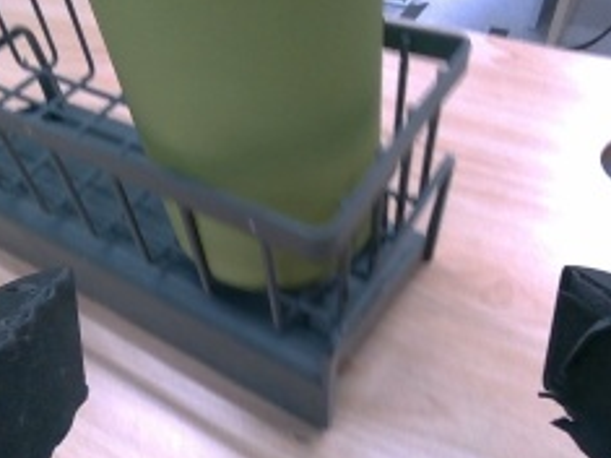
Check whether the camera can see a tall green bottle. yep
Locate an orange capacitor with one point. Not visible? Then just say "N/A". N/A
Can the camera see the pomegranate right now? nope
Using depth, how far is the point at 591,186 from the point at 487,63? 0.107m
